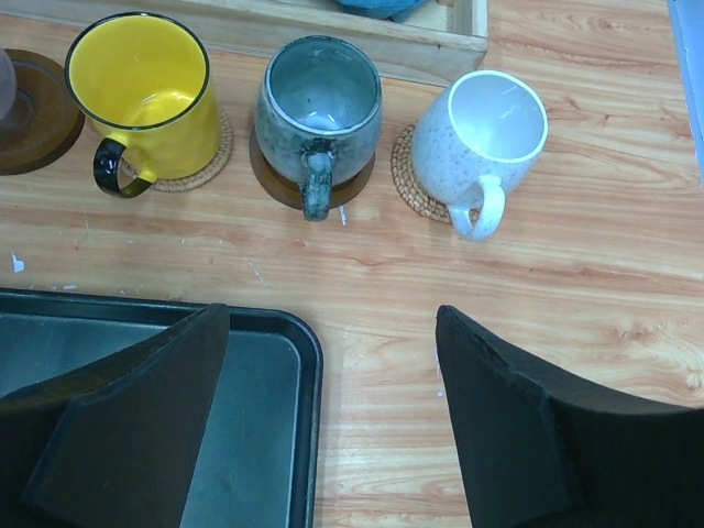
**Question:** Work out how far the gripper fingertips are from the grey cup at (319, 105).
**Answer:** Roughly 0.266 meters.

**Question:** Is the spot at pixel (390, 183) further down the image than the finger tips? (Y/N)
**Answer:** N.

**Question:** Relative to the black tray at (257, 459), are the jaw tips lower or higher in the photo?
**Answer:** Higher.

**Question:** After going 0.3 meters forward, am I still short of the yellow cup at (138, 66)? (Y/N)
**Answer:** N.

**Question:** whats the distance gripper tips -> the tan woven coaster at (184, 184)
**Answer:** Roughly 0.251 meters.

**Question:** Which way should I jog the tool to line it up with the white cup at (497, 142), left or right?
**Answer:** Right.

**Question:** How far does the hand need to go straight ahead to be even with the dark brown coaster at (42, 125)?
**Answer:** Roughly 0.220 meters.

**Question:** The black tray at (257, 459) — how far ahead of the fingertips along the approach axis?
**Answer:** Roughly 0.008 meters.

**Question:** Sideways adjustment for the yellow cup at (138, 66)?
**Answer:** 0.148 meters left.

